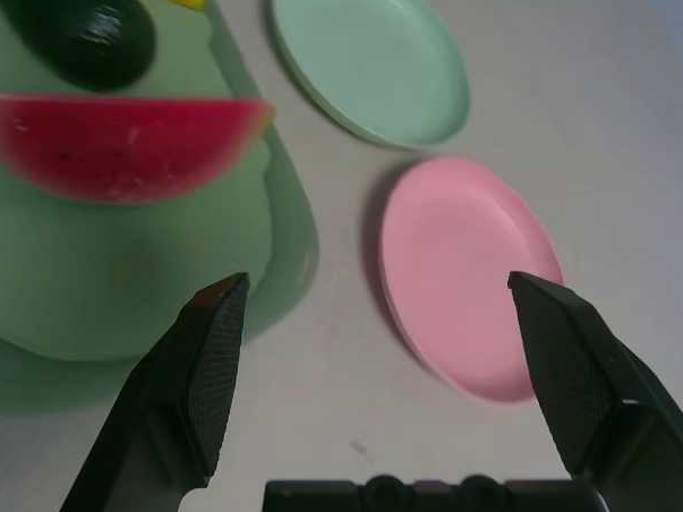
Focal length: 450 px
1. Say the depth of the spot at <393, 57>.
(A) 567 mm (B) 394 mm
(B)
2. Depth to the spot at <248, 23>, please.
(A) 937 mm (B) 559 mm (C) 333 mm
(C)
3. What's the distance from my viewpoint to the spot at <599, 85>?
(A) 602 mm (B) 406 mm (C) 892 mm (D) 1324 mm
(A)
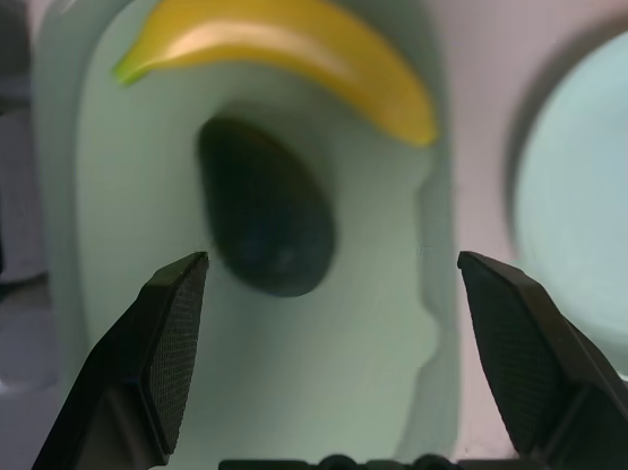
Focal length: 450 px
4. Say the depth of the spot at <416, 353>.
(A) 245 mm (B) 349 mm
(A)
5. Depth to the spot at <284, 37>, please.
(A) 210 mm (B) 145 mm
(A)
6. What's the distance from my viewpoint to the spot at <454, 243>?
(A) 244 mm (B) 78 mm (C) 138 mm
(A)
